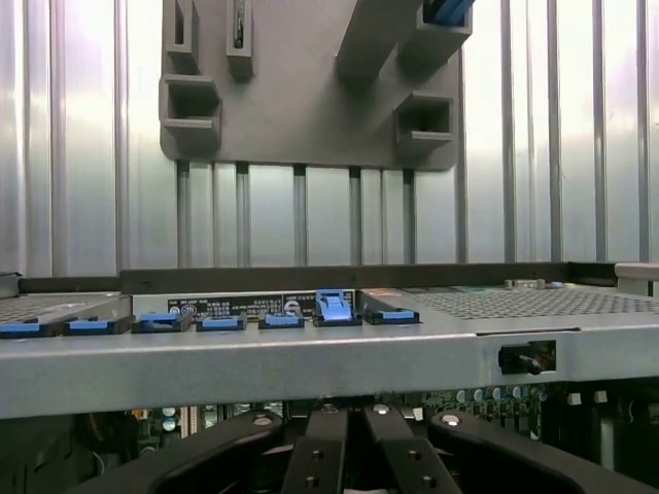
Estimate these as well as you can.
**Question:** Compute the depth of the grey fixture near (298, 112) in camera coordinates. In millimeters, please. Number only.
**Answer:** 282

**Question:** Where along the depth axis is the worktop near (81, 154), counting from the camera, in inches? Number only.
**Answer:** 10.5

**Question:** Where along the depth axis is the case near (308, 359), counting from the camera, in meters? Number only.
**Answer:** 0.116

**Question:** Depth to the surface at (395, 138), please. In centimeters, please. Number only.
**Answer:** 29.0

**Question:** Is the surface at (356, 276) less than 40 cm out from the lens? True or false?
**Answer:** true

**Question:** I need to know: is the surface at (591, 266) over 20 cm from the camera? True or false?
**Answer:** true

